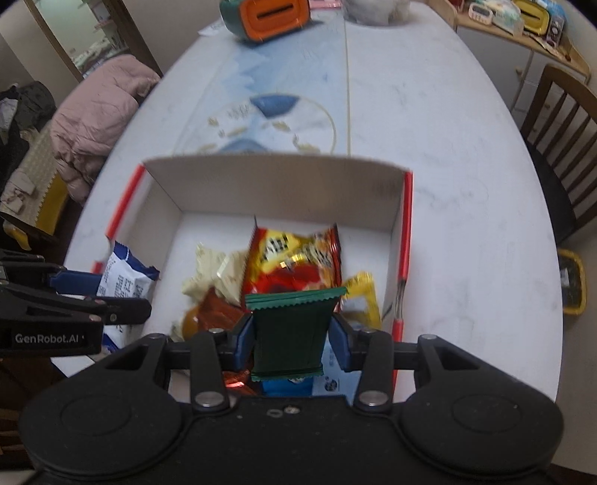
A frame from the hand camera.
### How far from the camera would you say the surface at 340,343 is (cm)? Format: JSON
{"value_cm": 11.1}

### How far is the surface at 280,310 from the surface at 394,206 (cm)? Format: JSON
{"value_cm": 17.4}

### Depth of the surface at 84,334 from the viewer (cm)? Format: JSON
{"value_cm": 10.2}

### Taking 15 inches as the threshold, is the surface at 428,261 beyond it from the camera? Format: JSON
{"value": false}

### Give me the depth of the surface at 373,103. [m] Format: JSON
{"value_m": 0.393}

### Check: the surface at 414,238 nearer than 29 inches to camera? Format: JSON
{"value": true}

